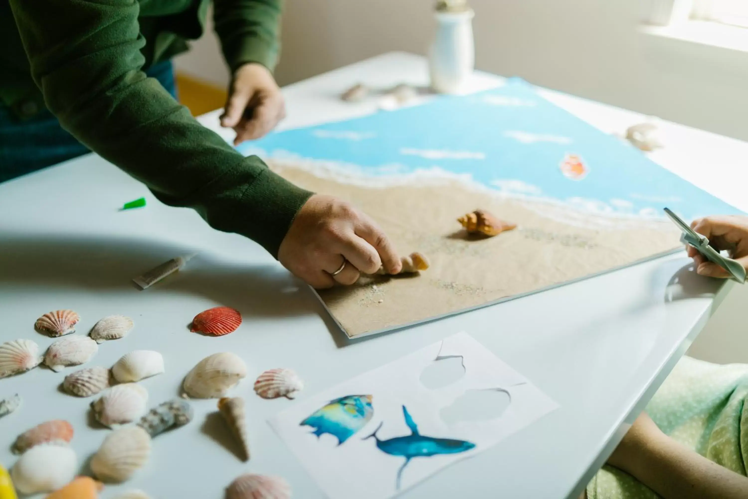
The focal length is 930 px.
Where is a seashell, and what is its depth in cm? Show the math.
Location: (215, 375)
Edges: (185, 391), (243, 361)
Size in pixels = √((243 - 185)² + (391 - 361)²) = 65 px
Physical size ≈ 5.8 cm
Depth = focal length × physical size / size in pixels = 930 × 5.8 / 65 = 83.0 cm
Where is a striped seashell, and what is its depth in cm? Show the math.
Location: (43, 435)
Edges: (13, 445), (72, 426)
Size in pixels = √((72 - 13)² + (445 - 426)²) = 62 px
Physical size ≈ 5.1 cm
Depth = focal length × physical size / size in pixels = 930 × 5.1 / 62 = 76.5 cm
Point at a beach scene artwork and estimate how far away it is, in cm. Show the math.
Location: (493, 177)
Edges: (242, 150), (736, 210)
Size in pixels = √((736 - 242)² + (210 - 150)²) = 498 px
Physical size ≈ 60.1 cm
Depth = focal length × physical size / size in pixels = 930 × 60.1 / 498 = 112.2 cm
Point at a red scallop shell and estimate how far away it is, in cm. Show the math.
Location: (217, 321)
Edges: (191, 325), (241, 318)
Size in pixels = √((241 - 191)² + (325 - 318)²) = 50 px
Physical size ≈ 4.8 cm
Depth = focal length × physical size / size in pixels = 930 × 4.8 / 50 = 89.3 cm
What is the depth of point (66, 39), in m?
0.94
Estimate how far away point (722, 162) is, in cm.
119.1
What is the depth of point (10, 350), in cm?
84.9
